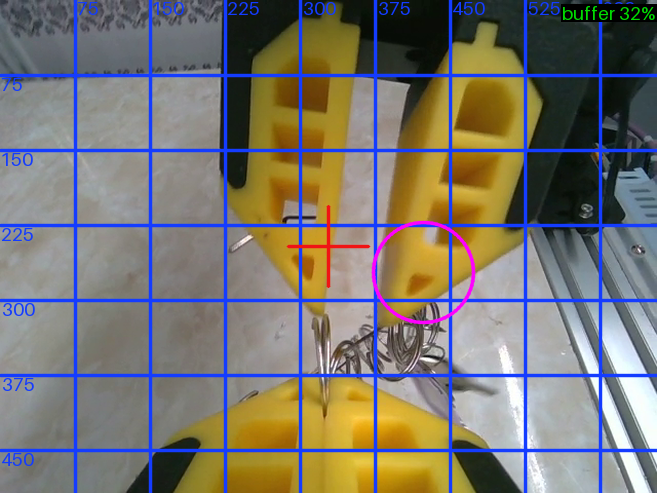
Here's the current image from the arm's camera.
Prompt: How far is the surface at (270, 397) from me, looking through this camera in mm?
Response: 79 mm

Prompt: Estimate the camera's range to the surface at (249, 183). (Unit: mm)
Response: 84 mm

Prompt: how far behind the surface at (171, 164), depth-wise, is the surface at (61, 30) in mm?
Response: 183 mm

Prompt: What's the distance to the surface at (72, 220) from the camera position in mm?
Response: 419 mm

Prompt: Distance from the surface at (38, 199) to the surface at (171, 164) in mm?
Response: 150 mm

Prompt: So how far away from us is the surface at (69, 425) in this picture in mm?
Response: 284 mm

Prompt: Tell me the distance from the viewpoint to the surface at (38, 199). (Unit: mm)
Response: 445 mm

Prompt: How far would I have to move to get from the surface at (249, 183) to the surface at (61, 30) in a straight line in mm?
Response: 776 mm

